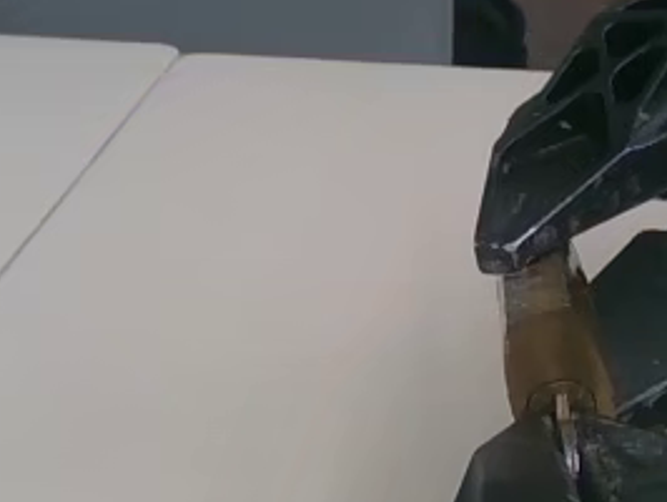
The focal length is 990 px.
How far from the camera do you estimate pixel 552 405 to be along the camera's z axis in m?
0.09

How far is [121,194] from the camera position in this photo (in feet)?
1.50

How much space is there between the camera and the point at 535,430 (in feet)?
0.28

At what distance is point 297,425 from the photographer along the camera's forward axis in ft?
1.04

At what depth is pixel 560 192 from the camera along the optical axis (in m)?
0.12

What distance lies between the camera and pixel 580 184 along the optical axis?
11.6cm

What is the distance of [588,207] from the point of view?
4.55 inches
